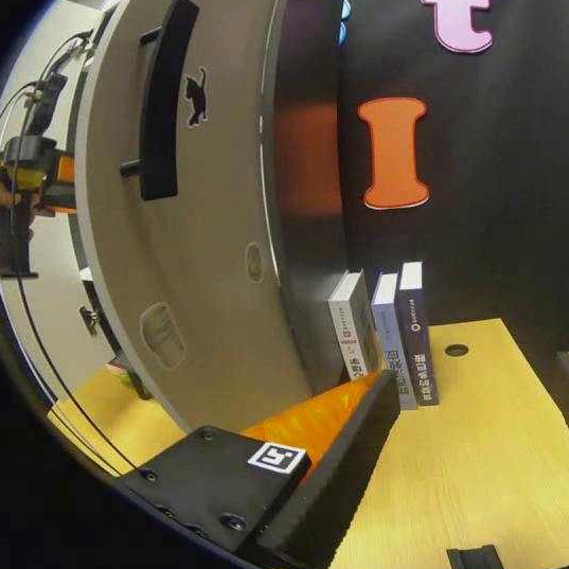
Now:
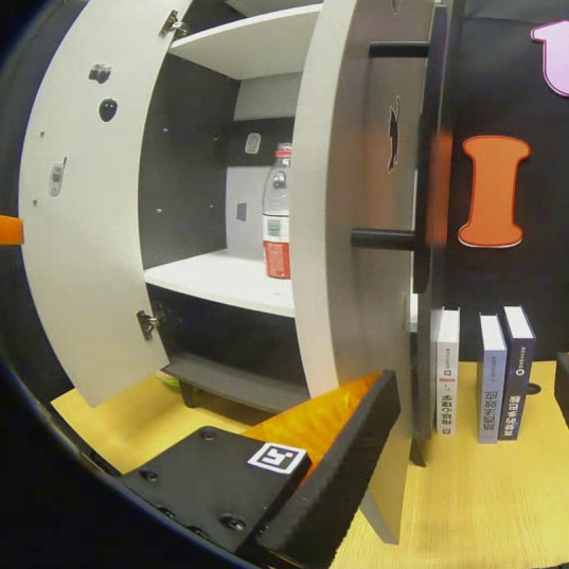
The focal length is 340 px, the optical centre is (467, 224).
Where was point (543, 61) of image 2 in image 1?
[434, 22]
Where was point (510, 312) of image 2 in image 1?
[408, 267]
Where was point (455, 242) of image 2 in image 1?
[356, 206]
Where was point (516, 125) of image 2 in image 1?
[412, 86]
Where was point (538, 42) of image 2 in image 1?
[429, 5]
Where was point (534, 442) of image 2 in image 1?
[457, 407]
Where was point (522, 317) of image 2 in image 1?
[419, 270]
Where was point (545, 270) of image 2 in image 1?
[456, 226]
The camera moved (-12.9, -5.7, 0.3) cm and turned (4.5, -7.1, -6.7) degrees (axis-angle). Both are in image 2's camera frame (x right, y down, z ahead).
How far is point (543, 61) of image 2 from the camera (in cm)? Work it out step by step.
Match in image 1: (434, 22)
Lens distortion: too large to triangulate
Depth ≈ 83.6 cm
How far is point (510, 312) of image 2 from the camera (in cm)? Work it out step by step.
Match in image 1: (408, 267)
Lens distortion: too large to triangulate
Depth ≈ 62.8 cm
